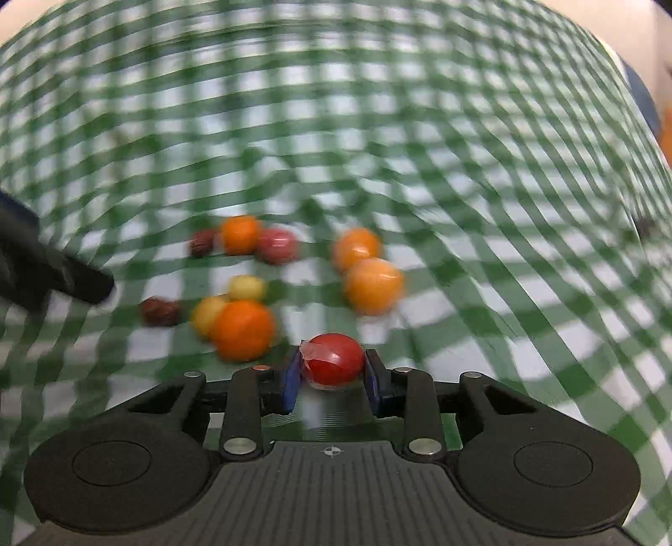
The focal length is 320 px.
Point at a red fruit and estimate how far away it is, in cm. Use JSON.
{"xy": [332, 357], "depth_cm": 12.8}
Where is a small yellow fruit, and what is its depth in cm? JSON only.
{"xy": [204, 315], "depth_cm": 18.2}
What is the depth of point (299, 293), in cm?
21.2
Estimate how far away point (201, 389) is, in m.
0.08
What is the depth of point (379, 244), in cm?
25.3
